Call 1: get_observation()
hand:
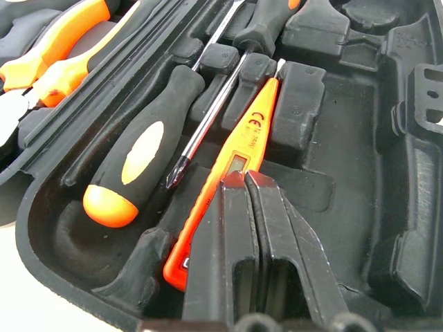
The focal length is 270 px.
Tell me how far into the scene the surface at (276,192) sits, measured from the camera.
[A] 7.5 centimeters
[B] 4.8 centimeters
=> [A] 7.5 centimeters
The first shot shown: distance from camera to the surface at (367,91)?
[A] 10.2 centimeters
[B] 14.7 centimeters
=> [B] 14.7 centimeters
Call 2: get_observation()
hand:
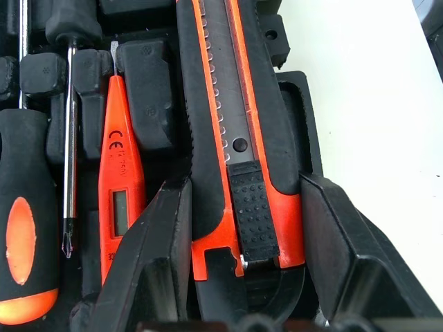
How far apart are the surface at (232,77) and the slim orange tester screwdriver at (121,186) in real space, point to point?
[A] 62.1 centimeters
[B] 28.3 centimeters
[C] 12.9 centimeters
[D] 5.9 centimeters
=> [D] 5.9 centimeters
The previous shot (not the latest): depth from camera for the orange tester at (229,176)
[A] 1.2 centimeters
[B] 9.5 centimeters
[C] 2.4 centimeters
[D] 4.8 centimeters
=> [B] 9.5 centimeters
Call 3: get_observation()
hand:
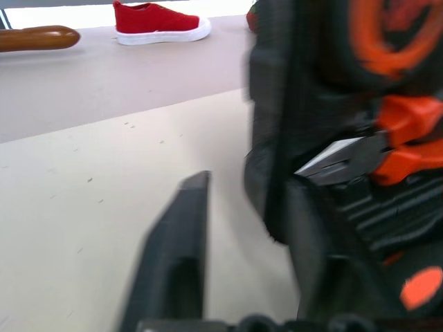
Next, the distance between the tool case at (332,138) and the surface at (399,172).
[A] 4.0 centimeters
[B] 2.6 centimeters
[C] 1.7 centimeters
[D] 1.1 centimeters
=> [A] 4.0 centimeters
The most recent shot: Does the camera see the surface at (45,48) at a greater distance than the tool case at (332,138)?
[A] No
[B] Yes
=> [B] Yes
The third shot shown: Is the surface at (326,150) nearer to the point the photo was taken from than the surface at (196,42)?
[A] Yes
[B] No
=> [A] Yes
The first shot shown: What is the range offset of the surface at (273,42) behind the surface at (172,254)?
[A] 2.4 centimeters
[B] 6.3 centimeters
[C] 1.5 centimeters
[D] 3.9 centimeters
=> [B] 6.3 centimeters
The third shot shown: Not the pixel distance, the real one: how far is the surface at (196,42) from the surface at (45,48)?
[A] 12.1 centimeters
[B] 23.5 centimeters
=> [B] 23.5 centimeters
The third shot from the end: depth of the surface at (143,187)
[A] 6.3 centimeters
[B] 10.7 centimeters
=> [B] 10.7 centimeters
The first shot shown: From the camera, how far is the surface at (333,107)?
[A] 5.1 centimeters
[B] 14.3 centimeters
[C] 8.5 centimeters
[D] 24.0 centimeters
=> [B] 14.3 centimeters
